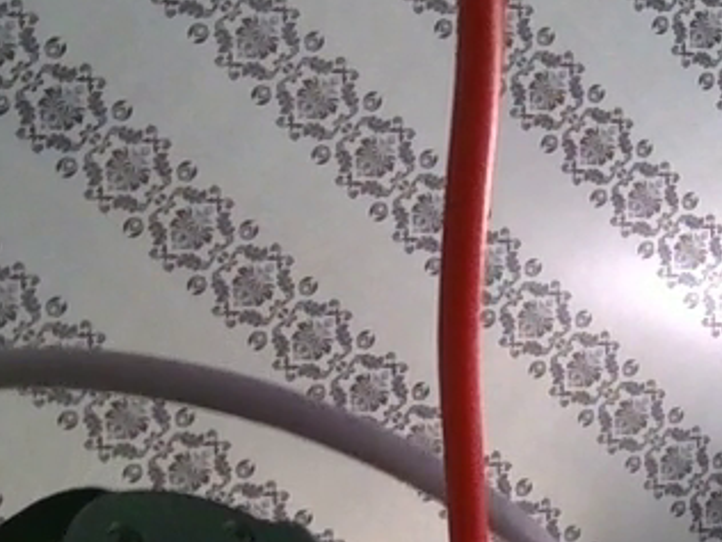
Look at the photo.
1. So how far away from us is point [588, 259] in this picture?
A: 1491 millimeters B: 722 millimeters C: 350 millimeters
B
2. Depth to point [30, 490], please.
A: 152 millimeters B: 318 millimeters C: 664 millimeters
C
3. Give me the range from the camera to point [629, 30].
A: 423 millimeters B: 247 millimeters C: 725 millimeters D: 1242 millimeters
C
